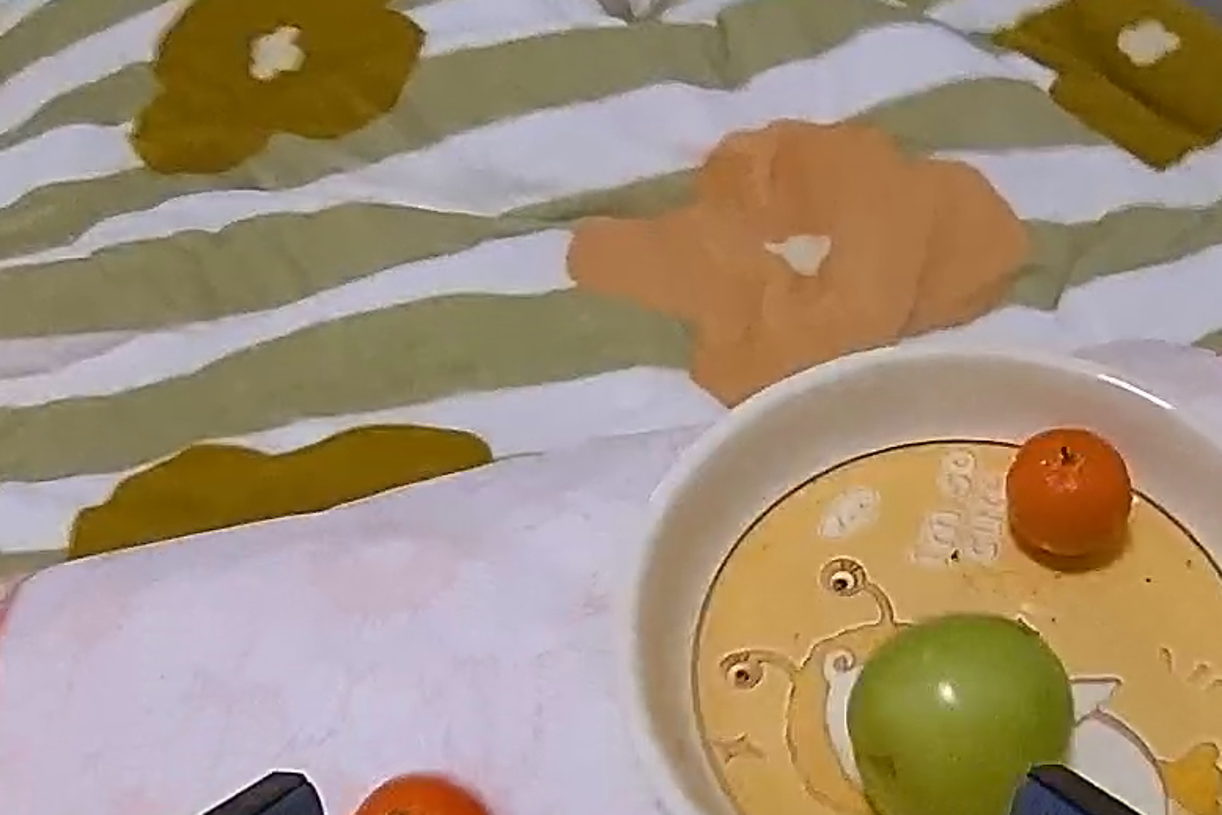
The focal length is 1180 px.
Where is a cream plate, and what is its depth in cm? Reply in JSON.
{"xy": [689, 562], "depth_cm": 32.8}
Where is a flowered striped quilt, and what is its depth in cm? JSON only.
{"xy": [375, 184], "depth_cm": 77.2}
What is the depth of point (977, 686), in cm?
25.7
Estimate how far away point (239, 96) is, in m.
0.835
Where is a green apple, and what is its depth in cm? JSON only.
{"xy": [949, 711], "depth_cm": 25.7}
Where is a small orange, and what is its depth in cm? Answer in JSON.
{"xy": [1070, 494], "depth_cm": 31.7}
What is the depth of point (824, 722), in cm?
30.7
